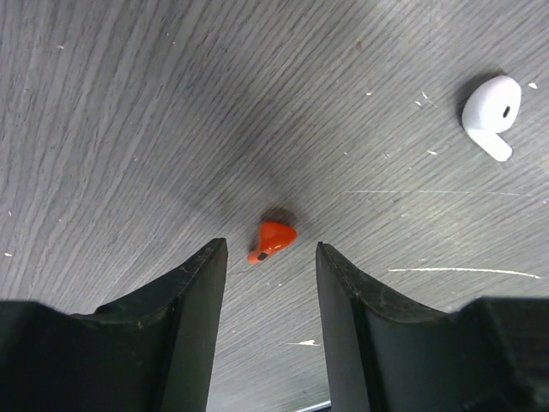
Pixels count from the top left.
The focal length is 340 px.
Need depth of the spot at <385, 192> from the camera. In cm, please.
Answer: 13.6
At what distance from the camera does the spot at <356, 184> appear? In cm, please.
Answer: 13.4
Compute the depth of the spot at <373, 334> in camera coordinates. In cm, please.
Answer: 6.5
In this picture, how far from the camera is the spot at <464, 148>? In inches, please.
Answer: 4.7
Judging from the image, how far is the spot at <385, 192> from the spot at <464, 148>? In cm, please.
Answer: 3.2
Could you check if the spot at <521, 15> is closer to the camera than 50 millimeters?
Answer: no
